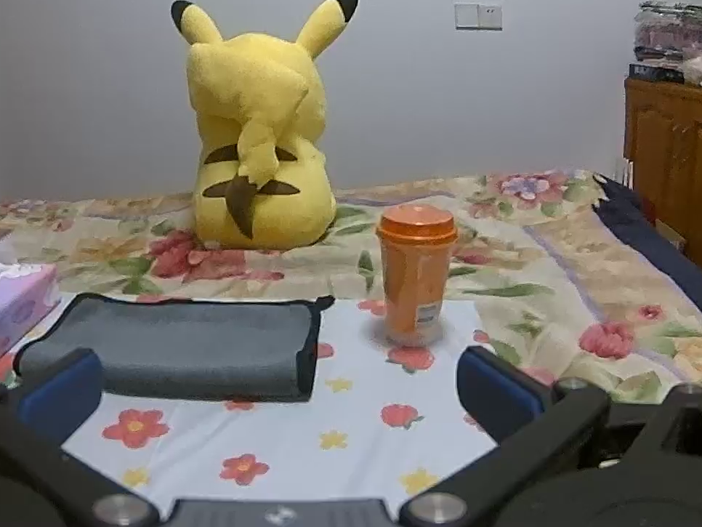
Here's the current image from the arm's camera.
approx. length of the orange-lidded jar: 145 millimetres
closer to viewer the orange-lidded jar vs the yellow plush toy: the orange-lidded jar
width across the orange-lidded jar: 64 millimetres
